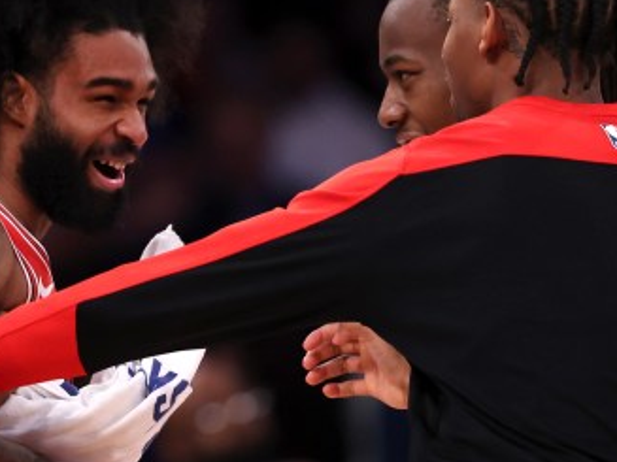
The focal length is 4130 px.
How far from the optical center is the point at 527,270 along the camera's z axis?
6952mm

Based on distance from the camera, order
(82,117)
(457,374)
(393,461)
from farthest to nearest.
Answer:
(393,461) → (82,117) → (457,374)

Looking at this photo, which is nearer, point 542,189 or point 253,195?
point 542,189

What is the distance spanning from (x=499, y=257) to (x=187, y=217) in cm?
1100

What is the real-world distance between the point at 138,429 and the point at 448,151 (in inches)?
47.2

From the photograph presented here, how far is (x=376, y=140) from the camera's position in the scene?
19454 millimetres

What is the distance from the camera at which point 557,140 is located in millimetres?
7109

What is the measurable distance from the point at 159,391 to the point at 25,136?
0.82m

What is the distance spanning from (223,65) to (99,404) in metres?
12.1

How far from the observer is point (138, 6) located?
364 inches

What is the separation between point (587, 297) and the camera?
6.96 metres

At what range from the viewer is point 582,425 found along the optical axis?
6.88m

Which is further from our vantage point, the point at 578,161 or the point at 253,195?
the point at 253,195

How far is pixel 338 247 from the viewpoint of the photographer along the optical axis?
705 centimetres

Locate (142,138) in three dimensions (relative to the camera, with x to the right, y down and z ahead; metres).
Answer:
(-0.35, -0.20, 8.78)

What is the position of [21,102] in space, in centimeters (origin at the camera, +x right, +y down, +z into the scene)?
(-60, -27, 866)

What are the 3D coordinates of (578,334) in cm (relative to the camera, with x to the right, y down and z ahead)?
(45, 17, 693)

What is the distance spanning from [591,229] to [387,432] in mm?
10494

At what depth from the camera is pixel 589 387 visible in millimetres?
6900

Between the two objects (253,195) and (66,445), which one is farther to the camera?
(253,195)

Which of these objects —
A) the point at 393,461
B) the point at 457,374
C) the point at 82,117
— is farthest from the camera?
the point at 393,461

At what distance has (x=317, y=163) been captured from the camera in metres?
19.2

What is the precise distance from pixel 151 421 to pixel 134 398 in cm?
7
